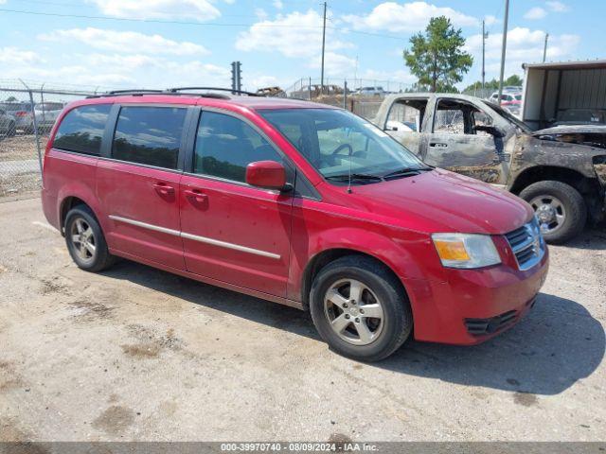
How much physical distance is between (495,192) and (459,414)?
1761 millimetres

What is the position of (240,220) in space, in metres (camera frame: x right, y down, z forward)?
(-0.47, -0.05, 3.81)

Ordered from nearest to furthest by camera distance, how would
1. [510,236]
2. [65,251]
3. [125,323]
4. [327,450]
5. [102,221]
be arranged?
[327,450], [510,236], [125,323], [102,221], [65,251]

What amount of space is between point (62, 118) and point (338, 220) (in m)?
3.58

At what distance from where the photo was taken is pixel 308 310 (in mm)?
4016

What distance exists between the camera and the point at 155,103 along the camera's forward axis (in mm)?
4488

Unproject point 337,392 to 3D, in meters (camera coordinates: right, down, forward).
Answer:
(0.21, 1.02, 3.13)

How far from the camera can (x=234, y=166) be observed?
391cm

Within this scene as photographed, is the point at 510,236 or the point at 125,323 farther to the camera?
the point at 125,323

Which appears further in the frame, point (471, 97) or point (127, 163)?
point (471, 97)

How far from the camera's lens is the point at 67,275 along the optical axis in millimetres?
5199

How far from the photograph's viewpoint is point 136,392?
313 cm

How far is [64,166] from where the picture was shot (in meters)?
5.17

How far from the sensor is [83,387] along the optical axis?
3.19m

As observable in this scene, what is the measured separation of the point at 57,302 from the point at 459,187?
3558 mm

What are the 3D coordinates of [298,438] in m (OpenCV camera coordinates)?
(-0.02, 1.13, 2.71)

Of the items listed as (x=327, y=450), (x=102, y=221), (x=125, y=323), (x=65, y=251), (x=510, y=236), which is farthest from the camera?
(x=65, y=251)

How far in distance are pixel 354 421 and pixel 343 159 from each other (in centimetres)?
191

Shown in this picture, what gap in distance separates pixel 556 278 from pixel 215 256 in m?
3.43

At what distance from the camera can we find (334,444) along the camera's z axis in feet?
8.75

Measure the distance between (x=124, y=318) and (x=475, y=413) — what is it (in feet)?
9.15

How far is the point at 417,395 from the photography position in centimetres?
311

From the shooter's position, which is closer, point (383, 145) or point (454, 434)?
point (454, 434)
